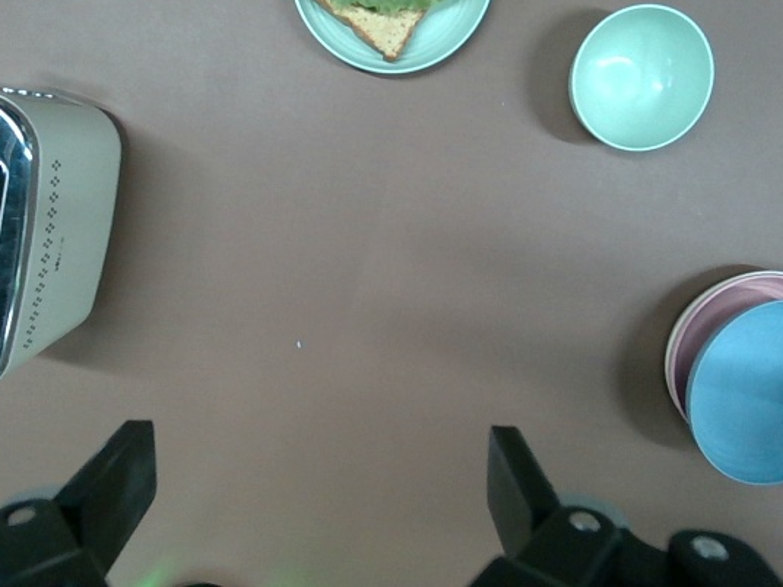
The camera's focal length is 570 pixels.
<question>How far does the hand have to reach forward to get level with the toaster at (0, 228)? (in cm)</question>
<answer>27 cm</answer>
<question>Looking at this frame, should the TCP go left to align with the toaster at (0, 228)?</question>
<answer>yes</answer>
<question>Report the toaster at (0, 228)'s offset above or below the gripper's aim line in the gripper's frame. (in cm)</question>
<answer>5 cm up</answer>
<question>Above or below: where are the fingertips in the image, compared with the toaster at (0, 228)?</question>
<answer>below</answer>
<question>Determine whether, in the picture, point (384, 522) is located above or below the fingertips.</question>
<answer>below</answer>
